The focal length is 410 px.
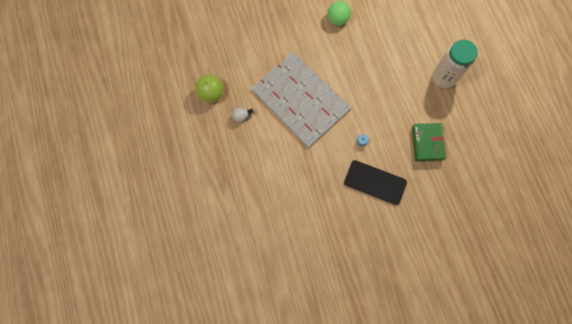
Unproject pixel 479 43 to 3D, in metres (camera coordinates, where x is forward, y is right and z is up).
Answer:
(1.094, 0.517, 0.316)

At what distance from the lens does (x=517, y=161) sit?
1.021 meters

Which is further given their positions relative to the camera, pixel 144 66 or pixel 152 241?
pixel 144 66

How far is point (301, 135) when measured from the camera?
105.8cm

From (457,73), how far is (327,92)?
317 millimetres

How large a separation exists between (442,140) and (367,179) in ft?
0.671

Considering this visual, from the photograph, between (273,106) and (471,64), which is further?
(273,106)

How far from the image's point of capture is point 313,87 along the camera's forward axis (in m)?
1.084

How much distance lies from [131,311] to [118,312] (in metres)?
0.034

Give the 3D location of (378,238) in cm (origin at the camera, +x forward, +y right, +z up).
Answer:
(100.2, 22.6, -18.7)

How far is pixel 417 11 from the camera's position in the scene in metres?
1.126

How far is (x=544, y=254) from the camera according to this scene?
97.1 centimetres

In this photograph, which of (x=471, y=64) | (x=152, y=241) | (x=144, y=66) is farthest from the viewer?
(x=144, y=66)

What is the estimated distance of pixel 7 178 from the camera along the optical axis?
43.09 inches

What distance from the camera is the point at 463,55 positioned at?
933mm

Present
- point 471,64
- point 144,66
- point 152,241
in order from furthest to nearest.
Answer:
point 144,66 > point 152,241 > point 471,64

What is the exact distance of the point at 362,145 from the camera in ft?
3.438

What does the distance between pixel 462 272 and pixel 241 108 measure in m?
0.674

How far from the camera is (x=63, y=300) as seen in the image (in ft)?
3.336

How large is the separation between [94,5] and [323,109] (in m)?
0.739

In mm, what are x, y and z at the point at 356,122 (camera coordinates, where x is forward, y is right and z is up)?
(1068, 183, 103)

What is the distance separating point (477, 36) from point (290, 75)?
51.1 centimetres
